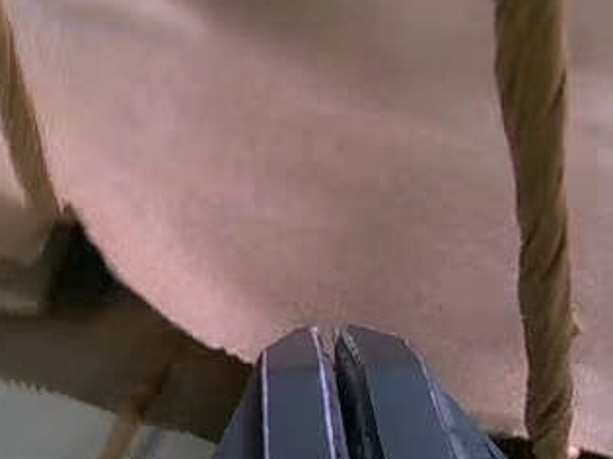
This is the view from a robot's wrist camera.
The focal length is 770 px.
I'd like the distance from the camera to point (300, 376).
(a) 4.5 inches
(b) 3.1 inches
Answer:
(b)
Point (181, 80) or point (228, 220), farther from camera?
(a) point (181, 80)
(b) point (228, 220)
Answer:
(a)
dist point (228, 220) to point (565, 440)?
(a) 2.6 inches
(b) 1.2 inches
Answer:
(a)
Could you estimate how far point (345, 195) is from the camera?
(a) 10.9 inches
(b) 5.4 inches
(c) 7.7 inches
Answer:
(b)
Give the depth of point (302, 181) relative to the camera.
(a) 5.5 inches
(b) 10.1 inches
(c) 1.6 inches
(d) 3.0 inches
Answer:
(a)
Now find how far point (300, 376) is from point (345, 195).
(a) 1.2 inches
(b) 9.9 inches
(c) 5.0 inches
(d) 2.5 inches
Answer:
(d)
Depth-wise, point (183, 26) or point (565, 440): which comes first?
(a) point (183, 26)
(b) point (565, 440)
Answer:
(b)
